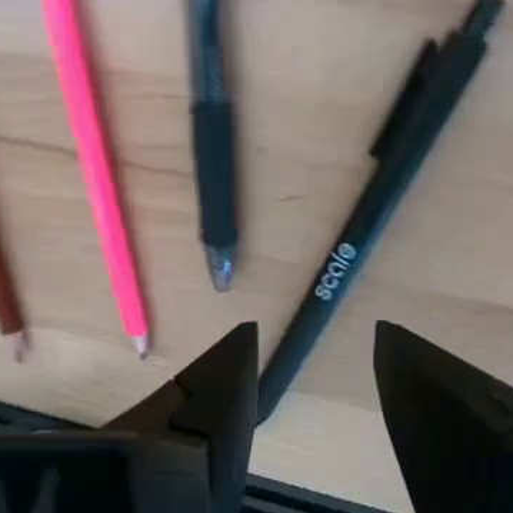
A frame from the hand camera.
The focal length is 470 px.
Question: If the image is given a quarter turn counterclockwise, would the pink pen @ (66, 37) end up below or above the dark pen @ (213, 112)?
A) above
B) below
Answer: B

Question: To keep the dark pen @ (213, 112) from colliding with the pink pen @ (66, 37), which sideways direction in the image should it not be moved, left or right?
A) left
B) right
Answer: A

